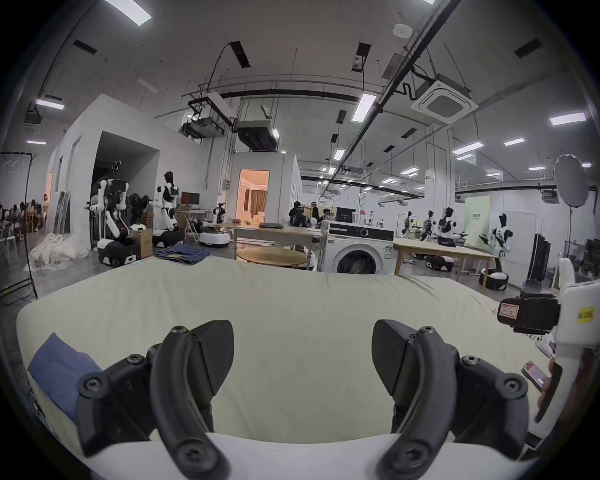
Can you measure the point at (172,144) to the point at (399,279) in meters? Just the number. Answer: 5.80
Tell me the distance from the viewpoint to the point at (172,144). In meters, please. Just the number. Answer: 3.67
Let me know the depth of the point at (399,279). In meters, please. Just the number. Answer: 0.93
The point at (384,180) closer than the point at (339,388)? Answer: no
how far apart the point at (227,236) and the point at (339,388)
In meters, please. Just the number. Answer: 4.04
